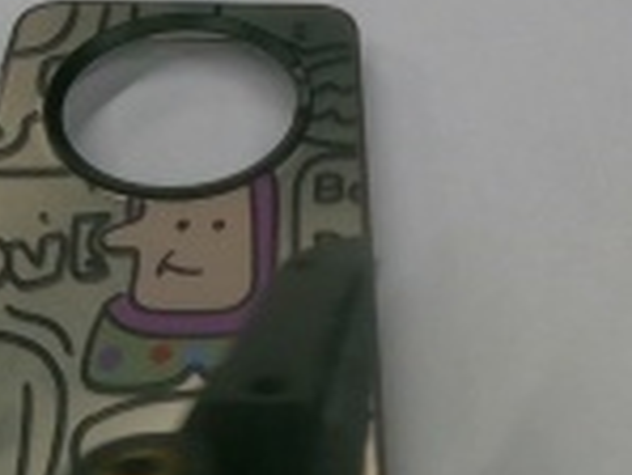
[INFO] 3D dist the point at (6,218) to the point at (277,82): 2.7 inches.
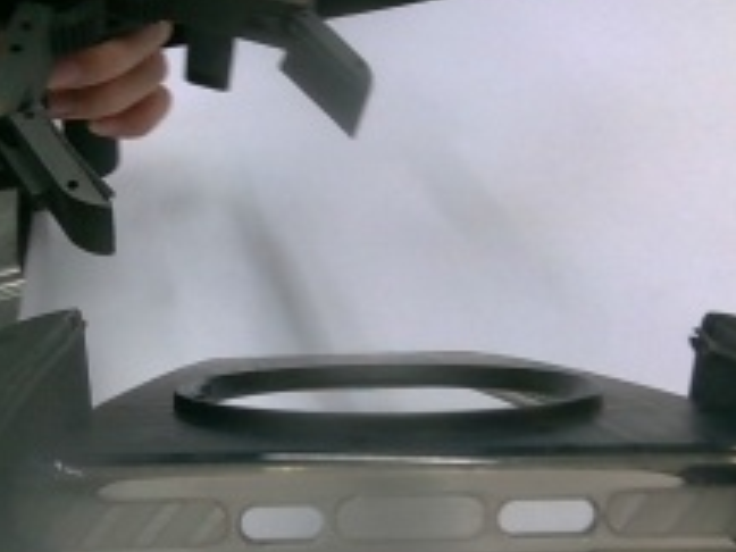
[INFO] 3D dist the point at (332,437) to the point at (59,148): 5.7 inches.
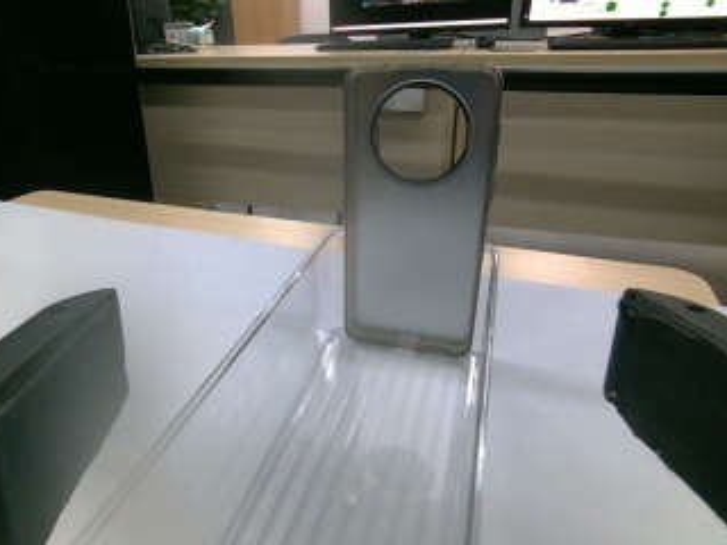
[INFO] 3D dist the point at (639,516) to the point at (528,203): 52.5 inches.
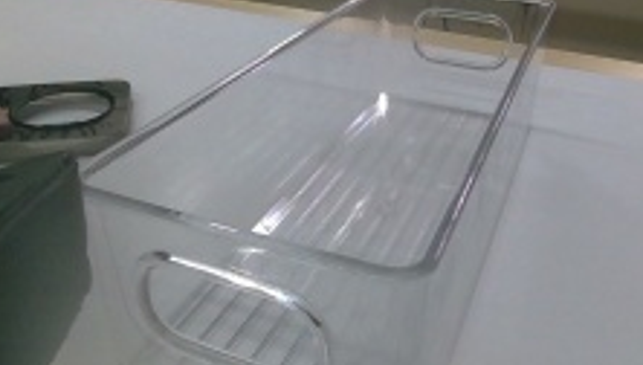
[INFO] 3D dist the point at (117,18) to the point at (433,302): 17.9 inches.
